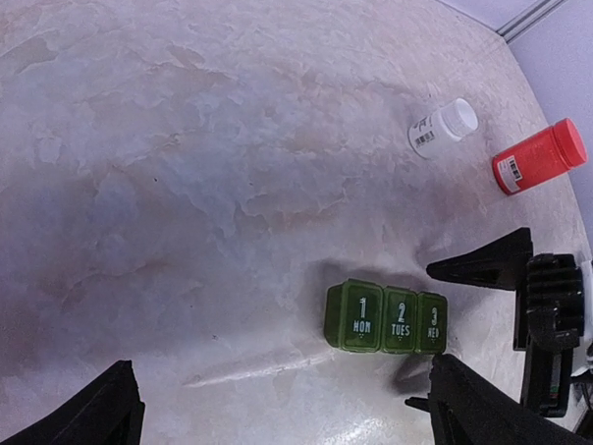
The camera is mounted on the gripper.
To extend this photo's scene beyond the gripper, continuing away from the small white bottle at (452, 121), should I add canvas on the right or left edge? -> left
If the small white bottle at (452, 121) and the round red cap at (566, 131) traded places in a tray, with the small white bottle at (452, 121) moving to where the round red cap at (566, 131) is, which way in the image would the small white bottle at (452, 121) move, left or right? -> right
Moving the red-orange bottle at (555, 150) the least distance sideways to touch a side border, which border, left or right, would it touch? -> right
From the camera's view, which side of the gripper, right or left, is the same side the red-orange bottle at (555, 150) is on? -> right
